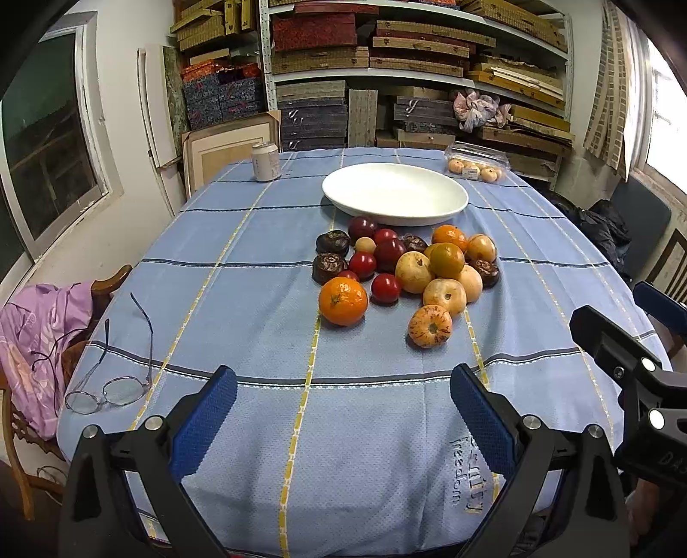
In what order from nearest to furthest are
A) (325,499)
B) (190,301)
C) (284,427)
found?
(325,499) < (284,427) < (190,301)

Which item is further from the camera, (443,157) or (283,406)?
(443,157)

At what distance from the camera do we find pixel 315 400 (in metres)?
0.203

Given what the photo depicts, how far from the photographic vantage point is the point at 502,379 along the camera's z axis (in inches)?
7.64

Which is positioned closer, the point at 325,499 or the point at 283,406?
the point at 325,499

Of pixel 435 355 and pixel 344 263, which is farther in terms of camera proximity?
pixel 344 263

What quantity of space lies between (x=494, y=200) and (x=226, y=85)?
162.7 centimetres

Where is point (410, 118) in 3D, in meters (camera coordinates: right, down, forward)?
(0.374, -0.987, 1.229)

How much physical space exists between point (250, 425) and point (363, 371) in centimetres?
10.7

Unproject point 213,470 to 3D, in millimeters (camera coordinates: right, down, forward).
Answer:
(-102, 138, 152)

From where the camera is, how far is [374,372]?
0.727 feet

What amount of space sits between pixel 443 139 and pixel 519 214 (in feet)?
3.738

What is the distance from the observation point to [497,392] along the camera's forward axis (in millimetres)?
185

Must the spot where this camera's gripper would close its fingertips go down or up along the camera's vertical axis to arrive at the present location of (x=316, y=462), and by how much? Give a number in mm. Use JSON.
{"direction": "down", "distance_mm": 89}

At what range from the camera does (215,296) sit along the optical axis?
0.967 feet

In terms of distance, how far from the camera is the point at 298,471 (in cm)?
15.7

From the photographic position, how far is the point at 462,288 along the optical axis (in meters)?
0.249

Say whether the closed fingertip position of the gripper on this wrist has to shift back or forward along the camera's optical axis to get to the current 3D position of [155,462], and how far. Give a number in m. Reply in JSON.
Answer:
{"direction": "back", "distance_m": 0.085}

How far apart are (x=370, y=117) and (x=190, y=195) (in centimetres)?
119.9

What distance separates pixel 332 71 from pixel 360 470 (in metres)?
1.598

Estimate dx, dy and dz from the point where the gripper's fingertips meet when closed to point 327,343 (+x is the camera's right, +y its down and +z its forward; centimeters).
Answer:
(-1.6, 1.4, 11.5)

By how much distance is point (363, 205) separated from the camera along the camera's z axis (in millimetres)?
433

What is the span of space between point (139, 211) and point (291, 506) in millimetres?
1560

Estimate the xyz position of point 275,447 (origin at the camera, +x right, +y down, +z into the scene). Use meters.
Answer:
(-0.053, 0.118, 0.171)

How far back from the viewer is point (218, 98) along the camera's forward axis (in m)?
1.169

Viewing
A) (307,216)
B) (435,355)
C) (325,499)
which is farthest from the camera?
(307,216)

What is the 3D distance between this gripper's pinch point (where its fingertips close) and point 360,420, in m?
0.089
